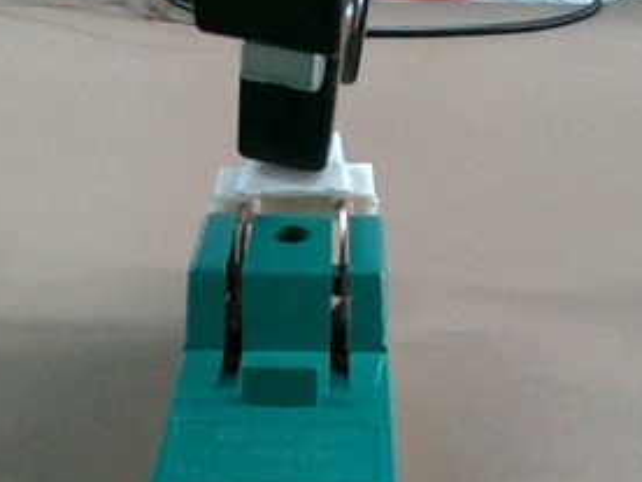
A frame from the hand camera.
Looking at pixel (x=201, y=112) and pixel (x=552, y=261), the one further back is pixel (x=201, y=112).
Out of pixel (x=401, y=320) and pixel (x=631, y=408), closest to the camera is pixel (x=631, y=408).
In this photo, of pixel (x=268, y=213) and pixel (x=315, y=413), the more distant one is pixel (x=268, y=213).
From where the picture was taken, pixel (x=231, y=324) is about 0.186 m away.
A string stretched from pixel (x=401, y=320) to pixel (x=201, y=112) would measure 0.185 m.
